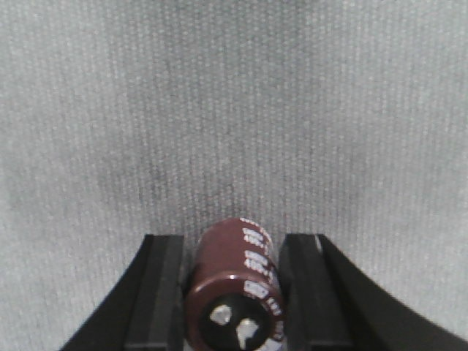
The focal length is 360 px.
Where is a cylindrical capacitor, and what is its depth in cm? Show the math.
Position in the image: (235, 311)
Edge pixels: (191, 284), (278, 284)
Span in pixels = 278 − 191 = 87 px
Real span ≈ 2.3 cm
Distance from the camera = focal length × real span / span in pixels = 360 × 2.3 / 87 = 9.5 cm
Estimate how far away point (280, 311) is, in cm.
9.4
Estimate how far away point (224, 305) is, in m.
0.094
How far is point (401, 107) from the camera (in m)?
0.131
